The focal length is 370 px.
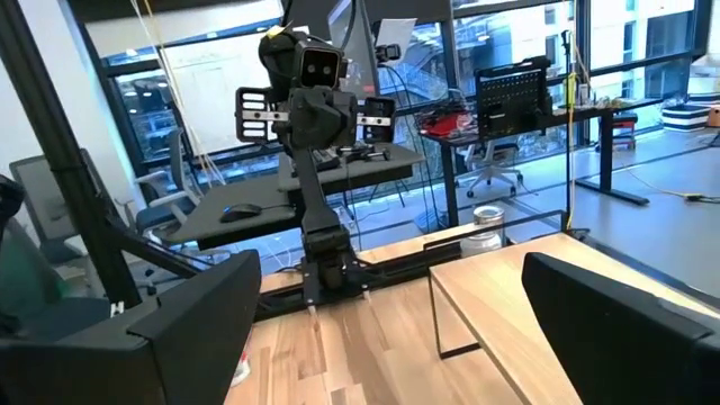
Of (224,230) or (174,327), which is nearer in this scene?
(174,327)

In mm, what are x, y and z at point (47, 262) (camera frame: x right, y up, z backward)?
(-1468, -276, -1656)

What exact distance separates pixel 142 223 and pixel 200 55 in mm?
1380

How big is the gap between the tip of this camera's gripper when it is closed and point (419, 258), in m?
0.69

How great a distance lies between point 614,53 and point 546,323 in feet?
15.99

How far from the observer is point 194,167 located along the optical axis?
306.8 centimetres

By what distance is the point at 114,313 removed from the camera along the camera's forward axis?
61.4 cm

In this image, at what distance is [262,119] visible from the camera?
1.283 ft

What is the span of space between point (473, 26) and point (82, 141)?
3.58m

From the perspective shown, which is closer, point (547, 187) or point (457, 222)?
point (457, 222)

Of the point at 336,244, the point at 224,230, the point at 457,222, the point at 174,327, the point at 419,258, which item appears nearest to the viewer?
the point at 174,327

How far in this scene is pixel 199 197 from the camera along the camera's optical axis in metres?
2.86

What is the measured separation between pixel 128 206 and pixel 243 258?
3453 millimetres

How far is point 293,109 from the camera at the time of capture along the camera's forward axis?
1.250 ft

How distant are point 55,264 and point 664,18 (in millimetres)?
6025

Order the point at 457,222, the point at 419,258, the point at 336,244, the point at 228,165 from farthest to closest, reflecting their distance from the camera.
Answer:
the point at 228,165 > the point at 457,222 > the point at 419,258 > the point at 336,244

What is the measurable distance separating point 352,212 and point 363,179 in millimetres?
2473

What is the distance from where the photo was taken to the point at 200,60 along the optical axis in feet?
9.46

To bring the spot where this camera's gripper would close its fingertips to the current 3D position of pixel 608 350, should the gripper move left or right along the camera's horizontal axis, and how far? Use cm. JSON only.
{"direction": "right", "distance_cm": 4.0}

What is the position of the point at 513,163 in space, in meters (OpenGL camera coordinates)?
(1.433, 0.381, -3.571)

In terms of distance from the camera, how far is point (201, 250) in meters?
1.05

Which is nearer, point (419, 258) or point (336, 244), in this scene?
point (336, 244)

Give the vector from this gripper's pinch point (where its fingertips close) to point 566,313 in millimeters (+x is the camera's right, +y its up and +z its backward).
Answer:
(38, -8, 21)

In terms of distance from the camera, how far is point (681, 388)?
6.1 cm

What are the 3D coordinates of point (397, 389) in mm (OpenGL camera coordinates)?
(40, -249, -484)

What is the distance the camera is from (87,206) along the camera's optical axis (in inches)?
22.61

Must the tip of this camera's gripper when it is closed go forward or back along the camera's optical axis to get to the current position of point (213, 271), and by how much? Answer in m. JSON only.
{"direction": "back", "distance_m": 0.022}
